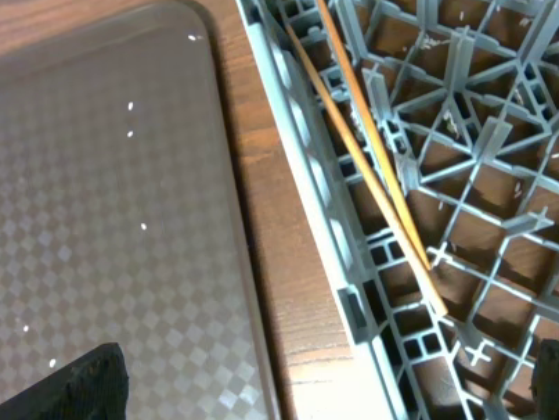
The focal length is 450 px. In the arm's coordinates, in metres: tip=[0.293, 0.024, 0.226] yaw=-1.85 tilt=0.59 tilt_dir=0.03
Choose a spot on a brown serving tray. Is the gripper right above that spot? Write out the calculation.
Brown serving tray: pixel (86, 254)
Spot straight below the gripper: (398, 308)
Error right in the picture ≈ -0.260 m
Error up in the picture ≈ 0.038 m
Picture right, in the arm's axes = (cos(yaw), sin(yaw)) = (cos(-1.85), sin(-1.85)) = (-0.276, -0.961)
Picture up, in the arm's axes = (-sin(yaw), cos(yaw)) = (0.961, -0.276)
Move = error right * picture right + error up * picture up = -0.260 * (-0.276, -0.961) + 0.038 * (0.961, -0.276) = (0.108, 0.239) m
Goal = tip + move = (0.293, 0.024) + (0.108, 0.239) = (0.401, 0.263) m
Length of the move = sqrt(0.108^2 + 0.239^2) = 0.262 m
Lined up (within 0.02 m)? 0.262 >= 0.02, so no
